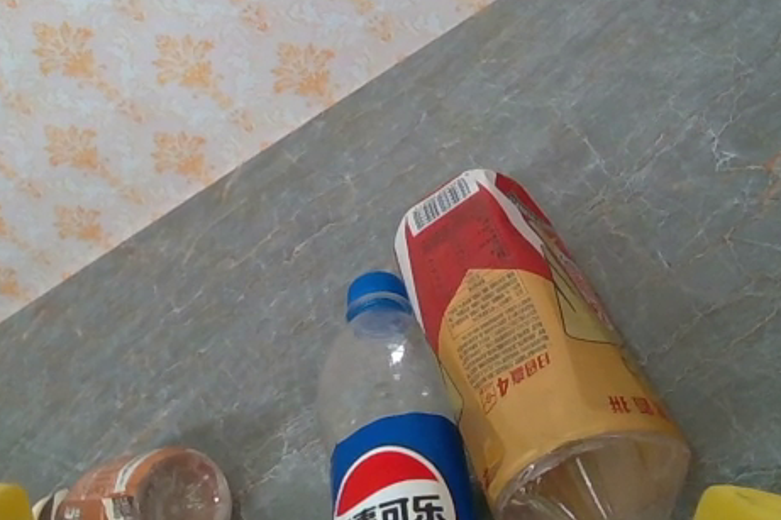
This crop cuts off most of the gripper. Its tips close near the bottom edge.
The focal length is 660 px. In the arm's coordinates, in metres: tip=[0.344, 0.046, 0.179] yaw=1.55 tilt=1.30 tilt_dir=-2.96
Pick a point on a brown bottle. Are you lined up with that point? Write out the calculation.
Brown bottle: at (136, 514)
Where the gripper would land, going straight down: below the image
Error right in the image ≈ -0.200 m
Error up in the image ≈ 0.090 m
Image right, in the arm's axes = (cos(yaw), sin(yaw)) = (cos(1.55), sin(1.55)) = (0.021, 1.000)
Image up, in the arm's axes = (-sin(yaw), cos(yaw)) = (-1.000, 0.021)
Move = error right × image right + error up × image up = -0.200 × (0.021, 1.000) + 0.090 × (-1.000, 0.021) = (-0.094, -0.198) m
Goal = tip + move = (0.344, 0.046) + (-0.094, -0.198) = (0.250, -0.152) m
Distance to move = √((-0.094)² + (-0.198)²) = 0.219 m
Lined up (within 0.02 m)? 0.219 ≥ 0.02, so no
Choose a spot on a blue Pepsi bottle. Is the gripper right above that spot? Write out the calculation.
Blue Pepsi bottle: at (405, 510)
Where the gripper would land, going straight down: below the image
Error right in the image ≈ -0.060 m
Error up in the image ≈ 0.057 m
Image right, in the arm's axes = (cos(yaw), sin(yaw)) = (cos(1.55), sin(1.55)) = (0.021, 1.000)
Image up, in the arm's axes = (-sin(yaw), cos(yaw)) = (-1.000, 0.021)
Move = error right × image right + error up × image up = -0.060 × (0.021, 1.000) + 0.057 × (-1.000, 0.021) = (-0.058, -0.059) m
Goal = tip + move = (0.344, 0.046) + (-0.058, -0.059) = (0.286, -0.013) m
Distance to move = √((-0.058)² + (-0.059)²) = 0.083 m
Lined up (within 0.02 m)? 0.083 ≥ 0.02, so no
